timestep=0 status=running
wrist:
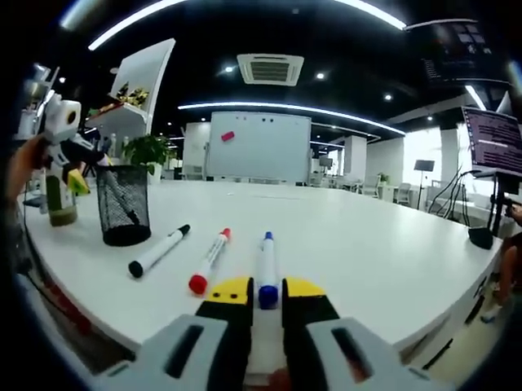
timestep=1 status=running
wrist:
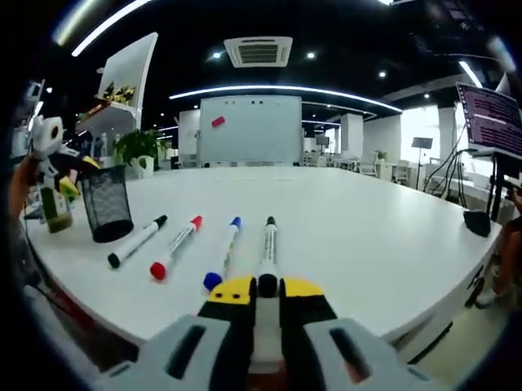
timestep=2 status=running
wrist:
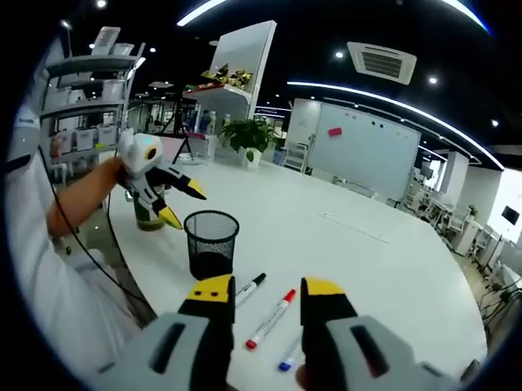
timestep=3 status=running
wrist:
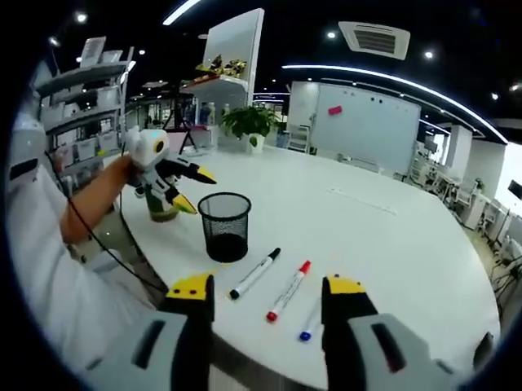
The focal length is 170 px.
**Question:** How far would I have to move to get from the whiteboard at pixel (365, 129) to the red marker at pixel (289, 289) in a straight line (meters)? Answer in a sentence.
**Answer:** The direct distance between the whiteboard at pixel (365, 129) and the red marker at pixel (289, 289) works out to 1.35 m.

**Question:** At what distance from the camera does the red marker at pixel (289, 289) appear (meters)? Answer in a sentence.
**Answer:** Looking through the camera, the red marker at pixel (289, 289) is about 0.22 m away.

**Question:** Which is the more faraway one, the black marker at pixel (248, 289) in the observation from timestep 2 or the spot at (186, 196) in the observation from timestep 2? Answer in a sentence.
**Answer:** Of the pair the black marker at pixel (248, 289) in the observation from timestep 2 and the spot at (186, 196) in the observation from timestep 2, the one farther out is the spot at (186, 196) in the observation from timestep 2.

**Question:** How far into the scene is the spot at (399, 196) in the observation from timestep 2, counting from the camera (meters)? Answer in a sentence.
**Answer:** From the lens, the spot at (399, 196) in the observation from timestep 2 is about 1.10 m away.

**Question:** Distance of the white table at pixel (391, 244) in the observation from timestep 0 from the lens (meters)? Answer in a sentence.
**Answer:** Measured from the camera, the white table at pixel (391, 244) in the observation from timestep 0 is 0.21 m away.

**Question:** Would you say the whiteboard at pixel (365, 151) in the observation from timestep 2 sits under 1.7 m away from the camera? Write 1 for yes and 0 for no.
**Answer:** 1

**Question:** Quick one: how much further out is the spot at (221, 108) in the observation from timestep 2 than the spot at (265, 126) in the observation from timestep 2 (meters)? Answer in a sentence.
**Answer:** Taking the spot at (265, 126) in the observation from timestep 2 as the reference, the spot at (221, 108) in the observation from timestep 2 is farther away by 0.33 m.

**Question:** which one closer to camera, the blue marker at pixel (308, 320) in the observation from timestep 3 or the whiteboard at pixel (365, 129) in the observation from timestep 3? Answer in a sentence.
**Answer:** Of the blue marker at pixel (308, 320) in the observation from timestep 3 and the whiteboard at pixel (365, 129) in the observation from timestep 3, the one in front from the camera's view is the blue marker.

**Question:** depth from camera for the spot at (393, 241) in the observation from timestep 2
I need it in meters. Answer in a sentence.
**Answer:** The spot at (393, 241) in the observation from timestep 2 is at a depth of 0.50 m.

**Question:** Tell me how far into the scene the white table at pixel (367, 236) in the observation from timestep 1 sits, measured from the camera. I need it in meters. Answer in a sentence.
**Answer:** Measured from the camera, the white table at pixel (367, 236) in the observation from timestep 1 is 0.19 m away.

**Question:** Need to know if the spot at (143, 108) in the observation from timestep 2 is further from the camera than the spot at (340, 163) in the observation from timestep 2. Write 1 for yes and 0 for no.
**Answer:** 1

